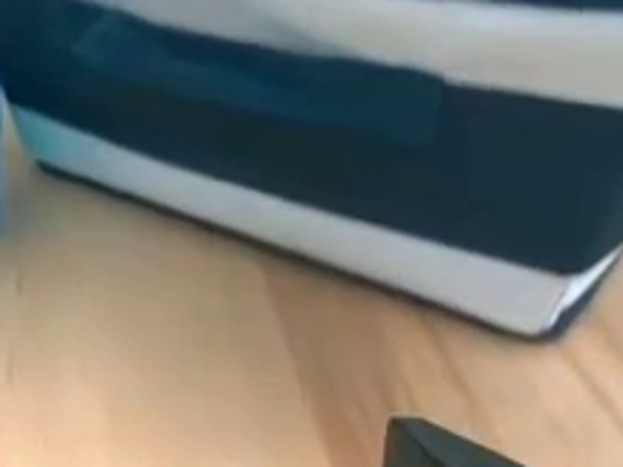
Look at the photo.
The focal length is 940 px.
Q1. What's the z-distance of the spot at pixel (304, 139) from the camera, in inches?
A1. That's 12.4 in.

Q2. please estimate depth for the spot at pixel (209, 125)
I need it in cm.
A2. Somewhere near 32.9 cm.

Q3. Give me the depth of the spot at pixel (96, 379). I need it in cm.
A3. 30.2 cm or so.

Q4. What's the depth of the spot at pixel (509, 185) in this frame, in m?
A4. Approximately 0.295 m.

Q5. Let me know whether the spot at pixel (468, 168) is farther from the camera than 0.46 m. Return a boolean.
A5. False

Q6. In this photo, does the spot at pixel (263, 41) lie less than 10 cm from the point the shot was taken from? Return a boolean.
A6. False

